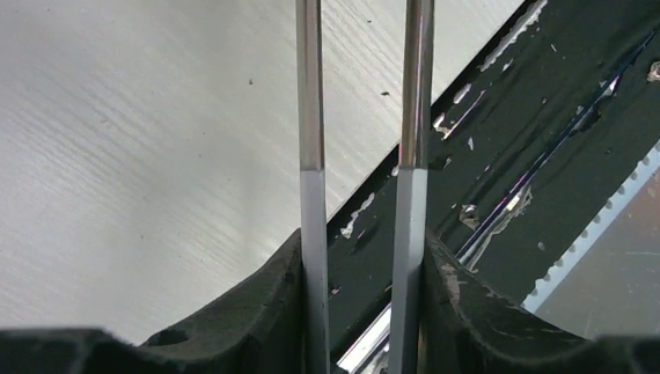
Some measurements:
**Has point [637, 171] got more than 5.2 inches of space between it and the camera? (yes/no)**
Yes

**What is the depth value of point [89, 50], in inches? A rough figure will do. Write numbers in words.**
Seven inches

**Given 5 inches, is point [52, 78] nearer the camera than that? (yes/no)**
No

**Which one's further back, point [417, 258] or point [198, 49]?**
Point [198, 49]

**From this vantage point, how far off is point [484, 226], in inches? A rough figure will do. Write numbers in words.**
Ten inches

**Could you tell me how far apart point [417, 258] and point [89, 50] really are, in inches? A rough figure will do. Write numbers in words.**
Six inches

